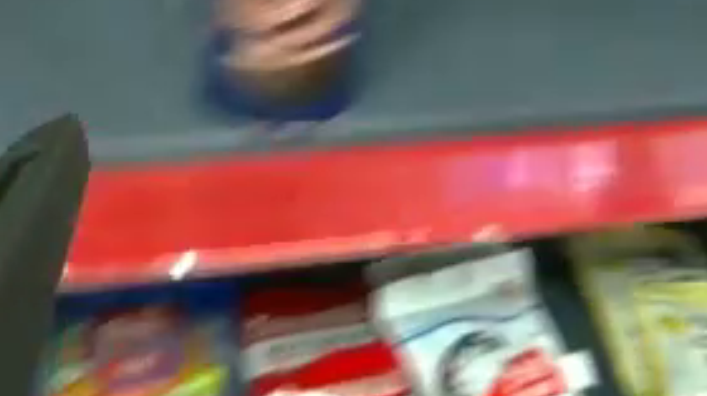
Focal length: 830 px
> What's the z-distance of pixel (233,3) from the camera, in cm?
approx. 27.5 cm
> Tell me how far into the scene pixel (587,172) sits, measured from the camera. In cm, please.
approx. 32.1 cm
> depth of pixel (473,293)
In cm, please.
approx. 71.0 cm
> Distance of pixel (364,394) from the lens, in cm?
approx. 64.8 cm
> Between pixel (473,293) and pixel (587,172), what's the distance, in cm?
approx. 40.0 cm
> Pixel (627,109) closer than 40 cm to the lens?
yes
